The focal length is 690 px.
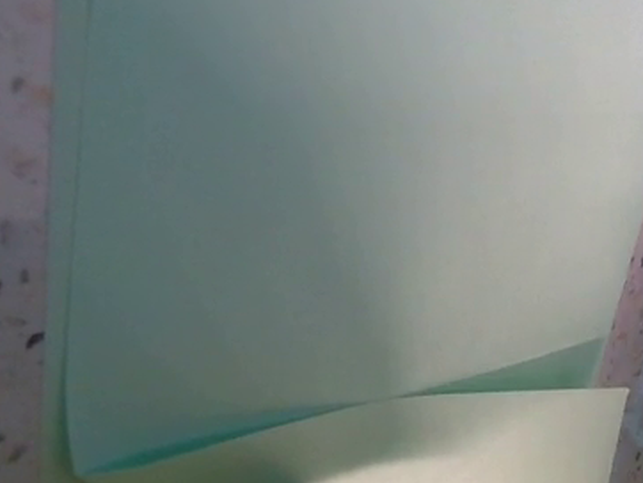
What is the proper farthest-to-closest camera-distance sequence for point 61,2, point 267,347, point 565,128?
point 565,128
point 267,347
point 61,2

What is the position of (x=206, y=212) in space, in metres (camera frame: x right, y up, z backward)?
(-0.012, 0.003, -0.073)

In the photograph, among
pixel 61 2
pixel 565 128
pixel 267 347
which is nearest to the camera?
pixel 61 2

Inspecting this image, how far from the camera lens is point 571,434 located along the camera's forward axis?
131 mm

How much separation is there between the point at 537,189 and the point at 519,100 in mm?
15

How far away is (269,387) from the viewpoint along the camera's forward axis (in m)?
0.083

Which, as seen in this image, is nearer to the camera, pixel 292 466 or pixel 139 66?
pixel 139 66

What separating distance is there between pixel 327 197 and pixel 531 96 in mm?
37

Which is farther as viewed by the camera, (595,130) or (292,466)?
(595,130)

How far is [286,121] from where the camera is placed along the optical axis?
0.076 meters

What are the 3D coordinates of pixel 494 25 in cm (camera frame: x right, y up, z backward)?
(2.3, 2.8, -9.0)

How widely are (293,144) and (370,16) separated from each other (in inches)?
0.66

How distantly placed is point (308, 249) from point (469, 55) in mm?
33

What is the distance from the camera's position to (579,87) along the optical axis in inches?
4.09

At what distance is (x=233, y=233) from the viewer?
7.5 cm

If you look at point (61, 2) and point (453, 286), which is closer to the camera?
point (61, 2)

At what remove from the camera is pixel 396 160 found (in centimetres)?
8.6

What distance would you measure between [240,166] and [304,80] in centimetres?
1.2

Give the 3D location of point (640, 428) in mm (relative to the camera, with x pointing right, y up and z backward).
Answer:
(74, -44, -152)

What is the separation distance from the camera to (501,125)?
0.315 feet

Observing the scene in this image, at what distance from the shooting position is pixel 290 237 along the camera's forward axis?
0.080 meters

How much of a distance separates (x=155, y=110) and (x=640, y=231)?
9.7cm

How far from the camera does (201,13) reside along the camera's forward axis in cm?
6.7
